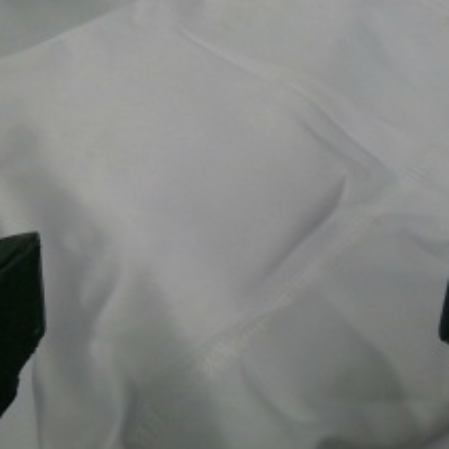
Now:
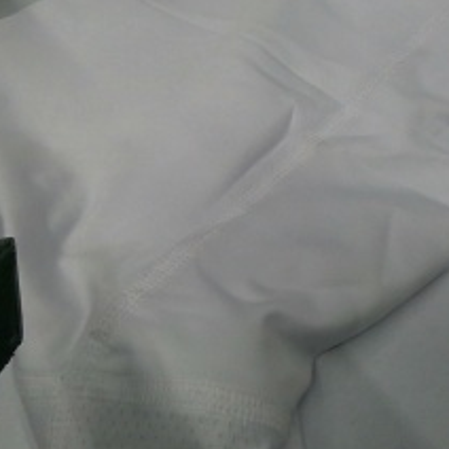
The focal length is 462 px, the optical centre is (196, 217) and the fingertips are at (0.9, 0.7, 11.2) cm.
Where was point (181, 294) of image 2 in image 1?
[225, 404]
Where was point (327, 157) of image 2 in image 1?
[381, 238]
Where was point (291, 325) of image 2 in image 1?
[346, 448]
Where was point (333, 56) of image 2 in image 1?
[389, 117]
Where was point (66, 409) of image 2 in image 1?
out of view
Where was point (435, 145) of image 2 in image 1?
out of view
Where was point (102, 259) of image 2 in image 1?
[138, 347]
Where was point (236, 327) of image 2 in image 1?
out of view
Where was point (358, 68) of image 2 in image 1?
[418, 136]
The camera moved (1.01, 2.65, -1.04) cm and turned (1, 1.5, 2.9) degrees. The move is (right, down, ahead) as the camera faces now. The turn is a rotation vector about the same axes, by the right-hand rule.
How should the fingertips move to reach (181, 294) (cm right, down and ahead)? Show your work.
In image 1: (225, 404)
Lens distortion: small
Corrected for the turn = (225, 404) rotated by (-1, -1.5, -2.9) degrees = (223, 412)
Parallax in y = 412 - 294 = 118 px
Pixels from centre = 412 - 217 = 195 px
Depth = (focal length · move down - pixels from centre · move ahead) / parallax = (462 · 2.65 - 195 · (-1.04)) / 118 = (1224.3 - (-202.8)) / 118 = 1427.1 / 118 = 12.1 cm
Right of the camera = (x - centre x) · depth / focal length = (181 - 196) · 12.1 / 462 = -0.4 cm
Down from the camera = (y - centre y) · depth / focal length = (294 - 217) · 12.1 / 462 = 2.0 cm
From the fingertips = (right, down, depth) - fingertips = (-0.4, 2.0, 12.1) - (0.9, 0.7, 11.2) = (-1.3, 1.3, 0.9) cm
Between the fingers? maybe
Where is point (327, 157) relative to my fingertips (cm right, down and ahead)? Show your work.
In image 1: (381, 238)
Lens distortion: small
Corrected for the turn = (381, 238) rotated by (-1, -1.5, -2.9) degrees = (368, 237)
Parallax in y = 237 - 157 = 80 px
Pixels from centre = 237 - 217 = 20 px
Depth = (focal length · move down - pixels from centre · move ahead) / parallax = (462 · 2.65 - 20 · (-1.04)) / 80 = (1224.3 - (-20.8)) / 80 = 1245.1 / 80 = 15.6 cm
Right of the camera = (x - centre x) · depth / focal length = (327 - 196) · 15.6 / 462 = 4.4 cm
Down from the camera = (y - centre y) · depth / focal length = (157 - 217) · 15.6 / 462 = -2.0 cm
From the fingertips = (right, down, depth) - fingertips = (4.4, -2.0, 15.6) - (0.9, 0.7, 11.2) = (3.5, -2.7, 4.4) cm
Between the fingers? no
